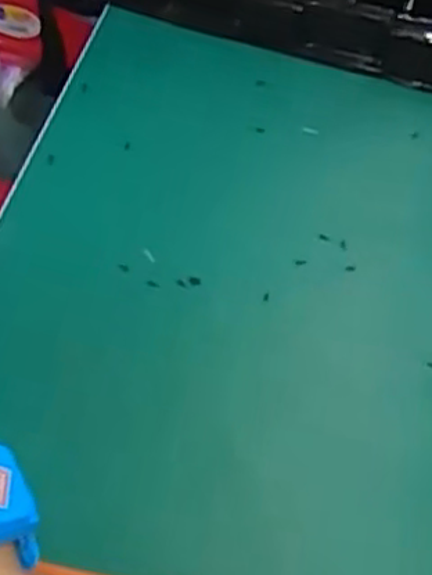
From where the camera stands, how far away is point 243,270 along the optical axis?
0.41 metres

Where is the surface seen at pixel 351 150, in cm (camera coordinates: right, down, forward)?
(7.1, -7.2, 44.5)

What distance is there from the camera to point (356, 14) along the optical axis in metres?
0.46

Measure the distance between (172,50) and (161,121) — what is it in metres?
0.05

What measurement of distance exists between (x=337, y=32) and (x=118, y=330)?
0.660 ft

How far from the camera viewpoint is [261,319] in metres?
0.41

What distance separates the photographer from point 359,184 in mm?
433

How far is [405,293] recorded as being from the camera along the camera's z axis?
409 mm

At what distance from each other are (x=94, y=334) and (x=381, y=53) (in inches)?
8.49

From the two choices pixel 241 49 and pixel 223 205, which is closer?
pixel 223 205

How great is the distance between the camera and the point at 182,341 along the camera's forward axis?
41.0cm

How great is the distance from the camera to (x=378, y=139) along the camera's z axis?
0.45m

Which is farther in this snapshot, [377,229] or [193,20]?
[193,20]

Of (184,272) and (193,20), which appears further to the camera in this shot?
(193,20)

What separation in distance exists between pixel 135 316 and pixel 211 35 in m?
0.18

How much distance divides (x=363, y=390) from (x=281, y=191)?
0.11 meters

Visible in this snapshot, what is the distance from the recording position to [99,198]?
435 mm

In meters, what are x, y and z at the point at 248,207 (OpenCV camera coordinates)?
(0.016, -0.041, 0.432)

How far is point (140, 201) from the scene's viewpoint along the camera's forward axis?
434 mm

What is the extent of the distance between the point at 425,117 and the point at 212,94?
0.12 m

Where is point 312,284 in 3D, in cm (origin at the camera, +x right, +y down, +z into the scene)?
(4.6, -0.2, 41.5)
